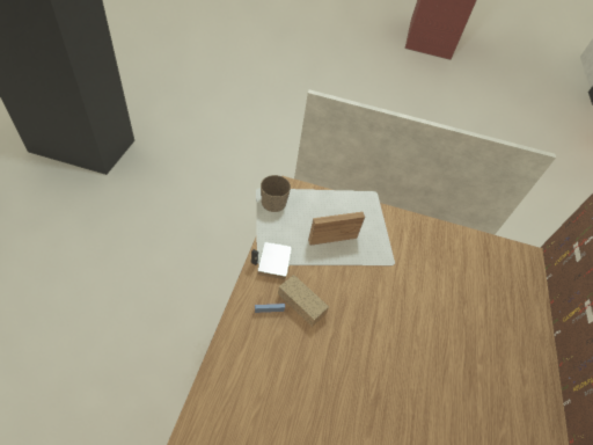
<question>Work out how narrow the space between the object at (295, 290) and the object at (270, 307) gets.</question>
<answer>0.6 inches</answer>
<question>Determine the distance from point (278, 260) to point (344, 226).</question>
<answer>8.0 inches</answer>
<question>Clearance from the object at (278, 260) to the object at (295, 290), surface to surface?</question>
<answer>0.6 inches</answer>
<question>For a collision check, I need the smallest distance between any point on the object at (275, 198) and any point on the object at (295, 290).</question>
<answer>9.2 inches</answer>
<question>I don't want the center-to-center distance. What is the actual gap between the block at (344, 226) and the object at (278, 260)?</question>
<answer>2.3 inches</answer>
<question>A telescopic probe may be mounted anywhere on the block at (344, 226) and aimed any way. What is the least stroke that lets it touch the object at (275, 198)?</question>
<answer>4.7 inches</answer>
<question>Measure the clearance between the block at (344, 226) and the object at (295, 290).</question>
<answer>5.1 inches</answer>
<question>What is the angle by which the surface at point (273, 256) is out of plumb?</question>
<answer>90°</answer>
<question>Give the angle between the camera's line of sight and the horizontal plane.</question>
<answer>51°</answer>
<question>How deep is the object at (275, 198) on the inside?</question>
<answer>2.8 inches</answer>
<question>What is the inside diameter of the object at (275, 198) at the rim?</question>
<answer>3.3 inches</answer>
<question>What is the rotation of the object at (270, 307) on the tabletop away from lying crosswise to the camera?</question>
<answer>6°</answer>
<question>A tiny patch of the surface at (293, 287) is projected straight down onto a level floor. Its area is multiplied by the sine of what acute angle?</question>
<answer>90°</answer>
